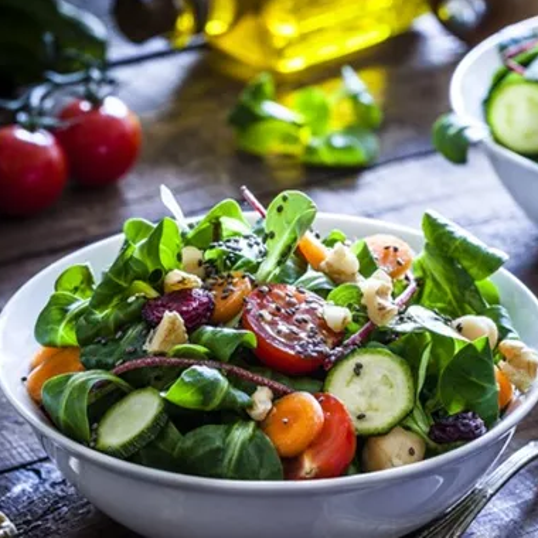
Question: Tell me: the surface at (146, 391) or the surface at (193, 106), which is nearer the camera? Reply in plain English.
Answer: The surface at (146, 391), I think.

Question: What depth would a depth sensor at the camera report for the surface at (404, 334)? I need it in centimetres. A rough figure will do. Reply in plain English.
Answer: The depth is 63 centimeters.

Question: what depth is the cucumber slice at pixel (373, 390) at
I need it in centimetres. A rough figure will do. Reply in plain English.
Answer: Estimated at 62 centimeters.

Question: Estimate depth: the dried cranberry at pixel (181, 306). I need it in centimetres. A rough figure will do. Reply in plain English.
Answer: Looks like 63 centimeters.

